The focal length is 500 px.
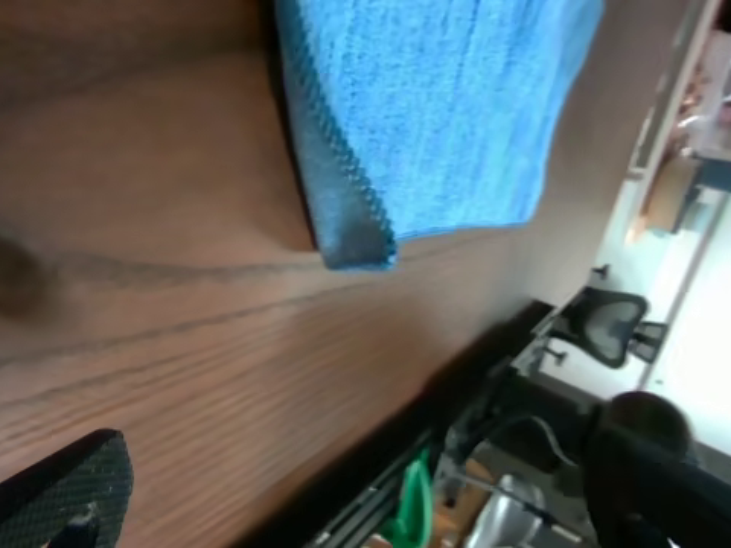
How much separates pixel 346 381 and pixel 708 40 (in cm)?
121.9

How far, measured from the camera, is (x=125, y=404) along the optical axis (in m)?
0.132

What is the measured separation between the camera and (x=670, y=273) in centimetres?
334.9

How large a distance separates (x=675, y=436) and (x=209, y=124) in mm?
347

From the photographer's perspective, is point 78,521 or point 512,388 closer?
point 78,521

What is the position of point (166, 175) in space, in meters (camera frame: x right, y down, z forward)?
(-0.049, -0.024, 0.119)

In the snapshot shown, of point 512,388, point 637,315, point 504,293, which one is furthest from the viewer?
point 637,315

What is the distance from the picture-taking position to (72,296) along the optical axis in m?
0.109

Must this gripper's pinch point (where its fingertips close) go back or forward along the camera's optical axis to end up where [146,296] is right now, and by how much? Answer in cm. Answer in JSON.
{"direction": "forward", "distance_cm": 3.1}

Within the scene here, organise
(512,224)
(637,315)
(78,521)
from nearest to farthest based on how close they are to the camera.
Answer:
1. (78,521)
2. (512,224)
3. (637,315)

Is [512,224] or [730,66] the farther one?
[730,66]

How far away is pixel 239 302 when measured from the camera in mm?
156

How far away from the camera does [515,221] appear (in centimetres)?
35.6

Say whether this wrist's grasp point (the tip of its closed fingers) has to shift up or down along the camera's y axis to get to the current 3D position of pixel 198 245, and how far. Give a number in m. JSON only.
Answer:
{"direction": "up", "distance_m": 0.042}

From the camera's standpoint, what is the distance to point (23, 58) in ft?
0.284

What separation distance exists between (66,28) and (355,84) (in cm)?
9.0

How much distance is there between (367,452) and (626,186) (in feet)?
3.403

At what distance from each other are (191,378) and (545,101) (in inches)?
11.06

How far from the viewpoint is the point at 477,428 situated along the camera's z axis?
1.272 feet

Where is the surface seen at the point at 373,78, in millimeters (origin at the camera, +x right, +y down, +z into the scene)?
(3, -67, 168)

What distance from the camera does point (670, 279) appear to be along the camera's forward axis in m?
3.356

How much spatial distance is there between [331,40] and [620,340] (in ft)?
12.328

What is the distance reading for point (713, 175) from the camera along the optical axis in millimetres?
1466

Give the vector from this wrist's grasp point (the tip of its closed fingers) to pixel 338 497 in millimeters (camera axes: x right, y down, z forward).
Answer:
(-9, 80, 155)

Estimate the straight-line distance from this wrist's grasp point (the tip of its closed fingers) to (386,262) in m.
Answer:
0.059

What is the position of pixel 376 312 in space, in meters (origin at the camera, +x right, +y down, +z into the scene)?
(0.005, 0.019, 0.240)

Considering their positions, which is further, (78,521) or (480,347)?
(480,347)
